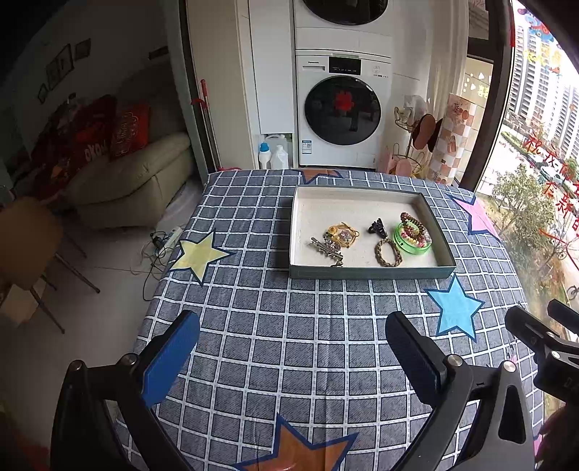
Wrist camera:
From the viewpoint of this photo, the washing machine at (x=342, y=116) is 1.231m away.
The Euclidean distance from the shoe rack at (x=415, y=141) to the table at (x=253, y=326) measures 1.344m.
The image puts the gold ornament at (x=342, y=232) at a depth of 0.401m.
The distance from the camera to the table at (x=253, y=326) is 0.305m.
In this image, the depth of the shallow grey-green tray at (x=368, y=272) is roughly 0.327m.
The z-distance from the camera to the sofa at (x=137, y=180) is 0.869m.
